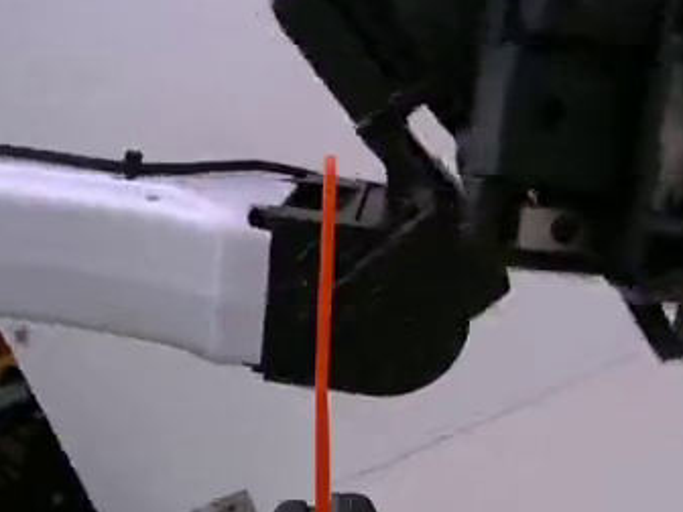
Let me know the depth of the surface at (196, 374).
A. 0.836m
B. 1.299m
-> A. 0.836m
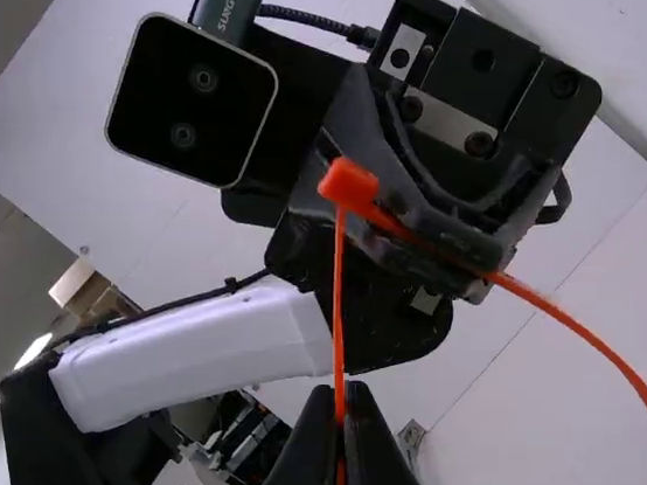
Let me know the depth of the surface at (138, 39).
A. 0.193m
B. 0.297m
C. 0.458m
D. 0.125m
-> D. 0.125m
